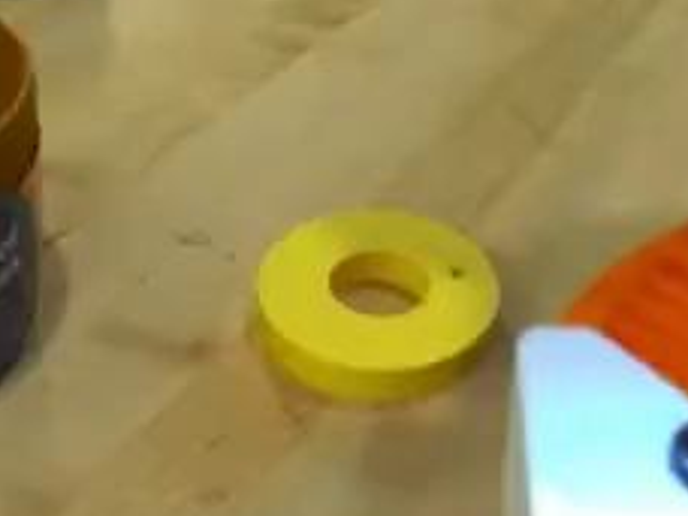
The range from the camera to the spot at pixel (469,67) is 22.0 inches.
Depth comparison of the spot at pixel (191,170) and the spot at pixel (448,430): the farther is the spot at pixel (191,170).
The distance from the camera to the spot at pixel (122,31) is 22.7 inches.
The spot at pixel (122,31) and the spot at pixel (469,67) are 7.1 inches apart.
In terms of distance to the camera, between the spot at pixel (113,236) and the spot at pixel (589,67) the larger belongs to the spot at pixel (589,67).
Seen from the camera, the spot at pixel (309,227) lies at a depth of 16.8 inches.
